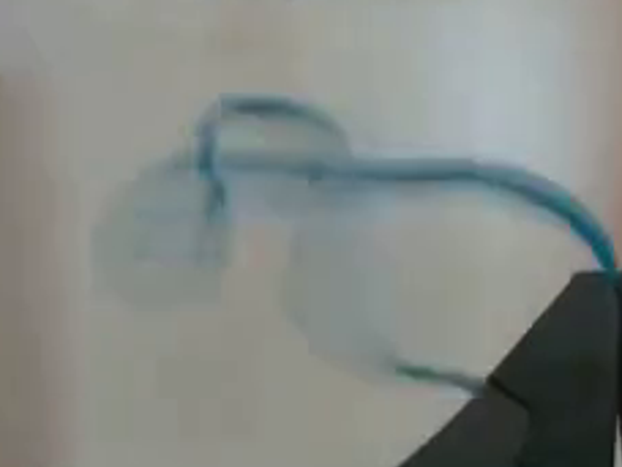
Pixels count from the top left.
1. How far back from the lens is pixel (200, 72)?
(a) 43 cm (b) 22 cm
b
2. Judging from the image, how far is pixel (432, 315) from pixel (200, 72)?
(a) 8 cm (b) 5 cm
a
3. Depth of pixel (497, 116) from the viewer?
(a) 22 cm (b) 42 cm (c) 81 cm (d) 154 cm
a
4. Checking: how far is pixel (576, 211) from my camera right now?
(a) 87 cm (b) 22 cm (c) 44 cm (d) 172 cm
b
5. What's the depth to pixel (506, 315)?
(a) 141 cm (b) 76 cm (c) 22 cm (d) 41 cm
c
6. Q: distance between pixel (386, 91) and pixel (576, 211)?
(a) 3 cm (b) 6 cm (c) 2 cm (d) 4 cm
b
